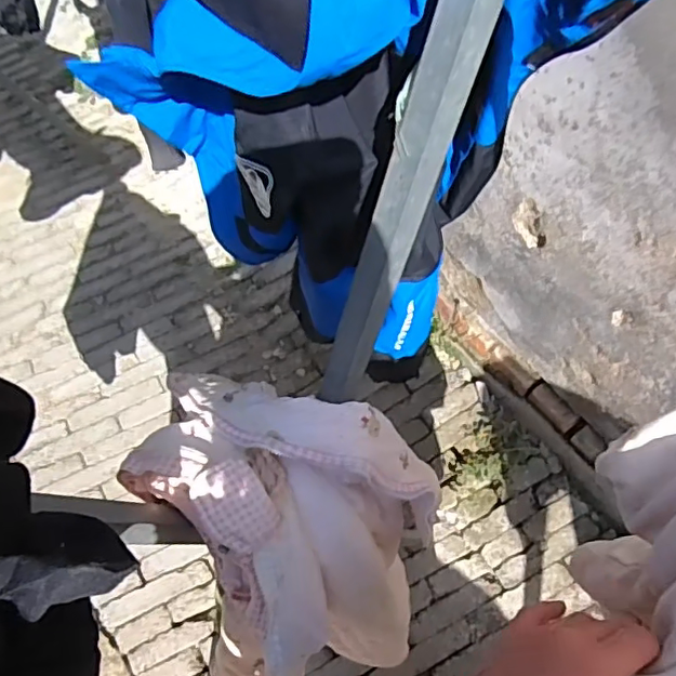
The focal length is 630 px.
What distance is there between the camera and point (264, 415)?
0.55 metres

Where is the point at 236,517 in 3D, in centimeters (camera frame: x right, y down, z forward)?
(-8.5, 15.4, 51.3)

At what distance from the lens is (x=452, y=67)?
0.39 metres

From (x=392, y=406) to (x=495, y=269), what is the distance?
41.7 cm

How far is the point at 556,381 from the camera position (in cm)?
131.3

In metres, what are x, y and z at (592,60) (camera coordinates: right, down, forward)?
(0.337, -0.358, 0.877)

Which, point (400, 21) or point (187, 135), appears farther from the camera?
point (187, 135)

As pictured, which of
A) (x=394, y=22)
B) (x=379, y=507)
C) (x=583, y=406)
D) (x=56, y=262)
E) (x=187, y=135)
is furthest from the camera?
(x=56, y=262)

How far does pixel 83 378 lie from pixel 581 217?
4.100ft

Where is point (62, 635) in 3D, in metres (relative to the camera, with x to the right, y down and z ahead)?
(-0.135, 0.146, 0.291)

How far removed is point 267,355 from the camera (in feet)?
5.32

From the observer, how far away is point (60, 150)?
2.05 meters

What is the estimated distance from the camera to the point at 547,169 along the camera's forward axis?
1.04 m

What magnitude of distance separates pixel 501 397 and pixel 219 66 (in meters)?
1.21

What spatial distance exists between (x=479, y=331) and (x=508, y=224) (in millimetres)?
314

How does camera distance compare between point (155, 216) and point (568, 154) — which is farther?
point (155, 216)

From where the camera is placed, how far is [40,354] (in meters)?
1.67

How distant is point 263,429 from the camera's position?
1.807 feet

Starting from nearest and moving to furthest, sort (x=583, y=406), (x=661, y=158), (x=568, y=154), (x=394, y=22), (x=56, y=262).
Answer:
(x=394, y=22) → (x=661, y=158) → (x=568, y=154) → (x=583, y=406) → (x=56, y=262)

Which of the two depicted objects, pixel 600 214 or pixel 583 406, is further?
pixel 583 406

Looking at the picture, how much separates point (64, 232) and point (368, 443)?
161.0 cm

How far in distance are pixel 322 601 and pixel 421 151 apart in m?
0.40

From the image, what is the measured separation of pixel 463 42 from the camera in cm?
37.8
